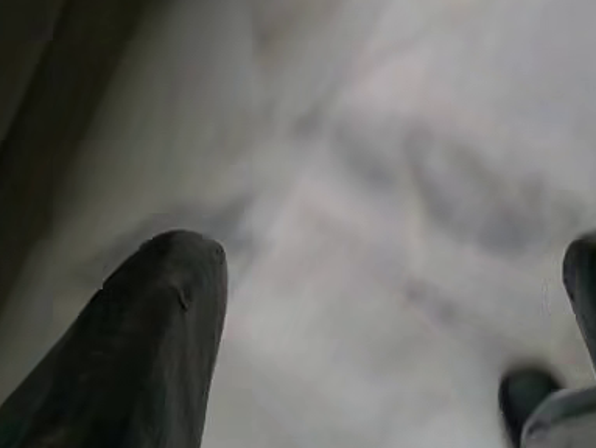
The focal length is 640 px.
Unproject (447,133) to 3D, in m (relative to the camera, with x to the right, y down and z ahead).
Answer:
(0.153, -0.093, 0.624)

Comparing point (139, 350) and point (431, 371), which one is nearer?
point (139, 350)

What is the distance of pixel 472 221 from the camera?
621mm

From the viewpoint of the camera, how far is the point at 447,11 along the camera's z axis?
0.620 meters

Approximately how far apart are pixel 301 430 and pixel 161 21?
0.525 metres

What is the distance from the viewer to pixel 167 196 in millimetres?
773

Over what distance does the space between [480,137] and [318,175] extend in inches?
6.84

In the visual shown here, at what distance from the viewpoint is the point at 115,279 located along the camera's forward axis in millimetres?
82

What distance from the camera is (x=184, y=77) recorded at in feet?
2.546

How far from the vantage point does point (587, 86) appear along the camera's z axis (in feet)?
1.921

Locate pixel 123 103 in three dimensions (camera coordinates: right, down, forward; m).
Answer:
(-0.222, -0.156, 0.825)

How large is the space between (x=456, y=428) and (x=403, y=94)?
35.2 centimetres

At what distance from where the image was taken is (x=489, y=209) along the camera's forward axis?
61.6 cm

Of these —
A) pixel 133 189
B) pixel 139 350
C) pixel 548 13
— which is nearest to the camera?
pixel 139 350

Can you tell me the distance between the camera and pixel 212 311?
0.308 feet

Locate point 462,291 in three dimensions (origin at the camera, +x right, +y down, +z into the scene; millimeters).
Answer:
(169, 69, 628)

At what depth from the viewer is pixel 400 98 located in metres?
0.638

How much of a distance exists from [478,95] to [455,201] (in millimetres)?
109

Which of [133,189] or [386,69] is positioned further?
[133,189]

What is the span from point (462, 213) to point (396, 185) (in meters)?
0.074

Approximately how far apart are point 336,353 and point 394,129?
0.802 feet

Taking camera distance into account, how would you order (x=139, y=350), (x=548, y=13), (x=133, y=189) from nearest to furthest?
(x=139, y=350), (x=548, y=13), (x=133, y=189)

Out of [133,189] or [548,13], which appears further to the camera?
[133,189]
